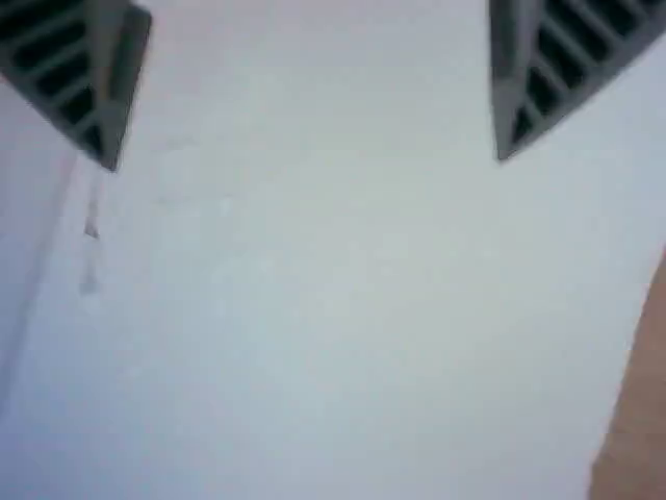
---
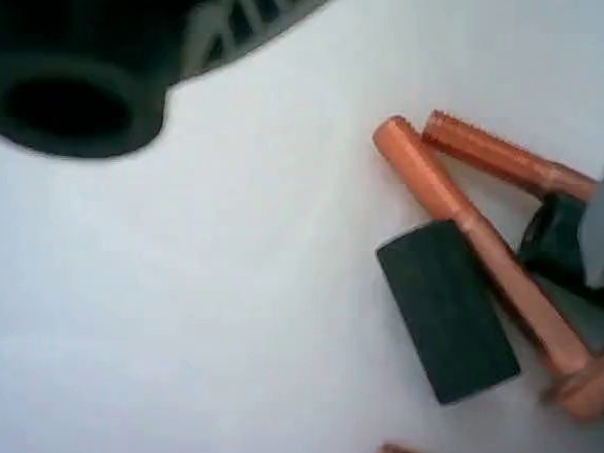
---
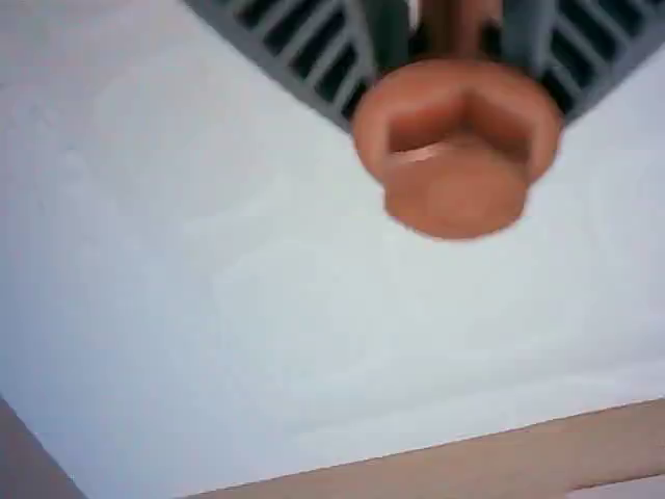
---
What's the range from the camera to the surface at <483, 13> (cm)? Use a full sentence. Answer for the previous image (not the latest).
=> The surface at <483, 13> is at a depth of 19.3 cm.
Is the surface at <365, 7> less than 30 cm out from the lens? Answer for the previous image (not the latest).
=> Yes.
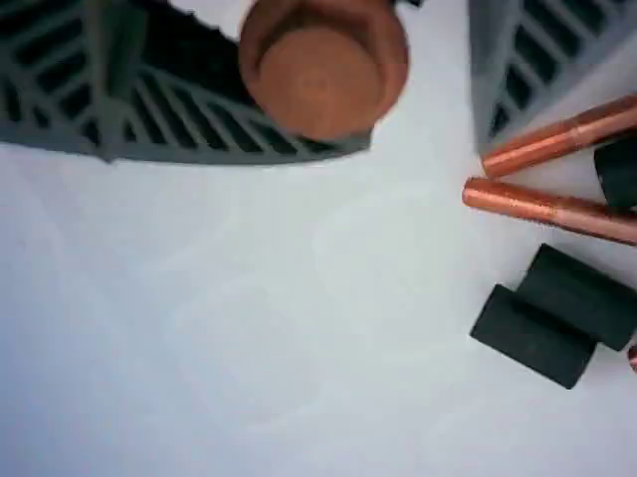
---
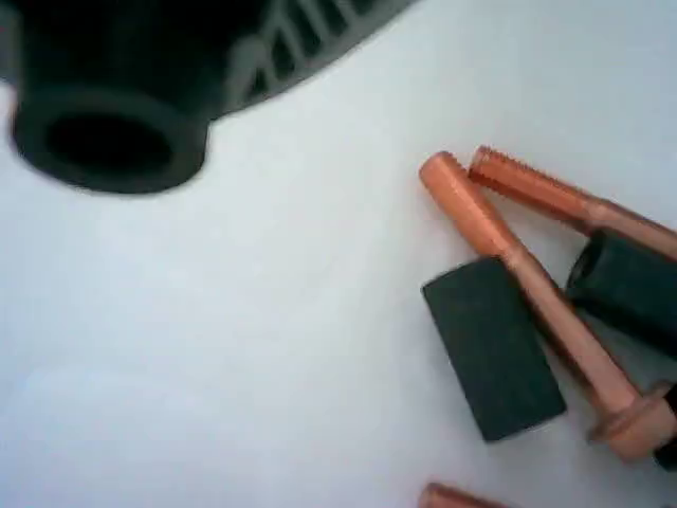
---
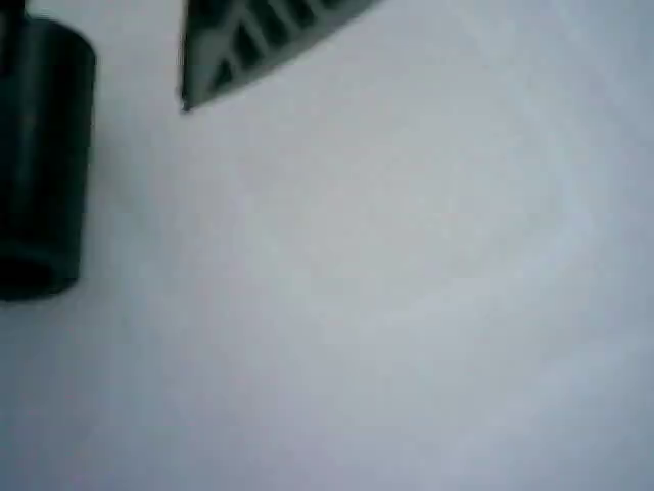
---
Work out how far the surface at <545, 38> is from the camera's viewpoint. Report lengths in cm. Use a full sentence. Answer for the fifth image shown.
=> The surface at <545, 38> lies at roughly 19.8 cm from the camera.
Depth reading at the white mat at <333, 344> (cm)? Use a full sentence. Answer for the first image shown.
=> The white mat at <333, 344> is at a depth of 25.0 cm.
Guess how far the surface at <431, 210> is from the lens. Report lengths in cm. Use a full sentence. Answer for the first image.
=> By my estimate, the surface at <431, 210> is 24.6 cm from the camera.
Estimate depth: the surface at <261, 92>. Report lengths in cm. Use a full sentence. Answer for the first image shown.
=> By my estimate, the surface at <261, 92> is 24.8 cm from the camera.
